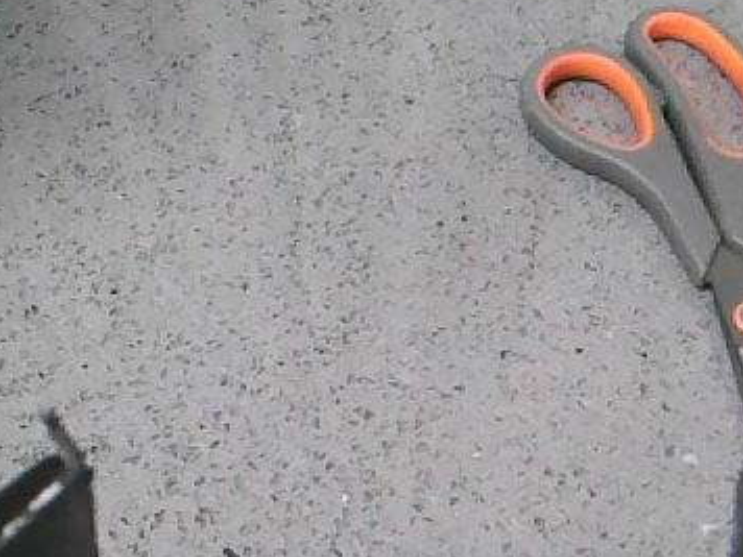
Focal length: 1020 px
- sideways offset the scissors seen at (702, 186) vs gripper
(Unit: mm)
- Right: 83 mm.
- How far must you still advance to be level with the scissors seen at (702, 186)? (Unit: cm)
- 19.1 cm.
